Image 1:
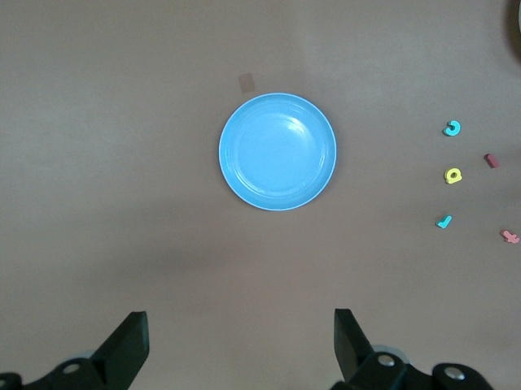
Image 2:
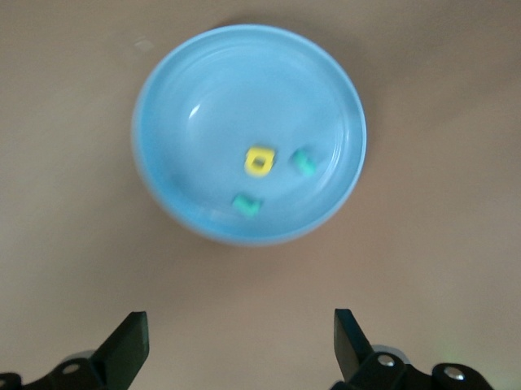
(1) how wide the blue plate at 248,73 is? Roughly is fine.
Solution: 19 centimetres
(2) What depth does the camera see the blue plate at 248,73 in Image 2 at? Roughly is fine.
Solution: Somewhere near 25 centimetres.
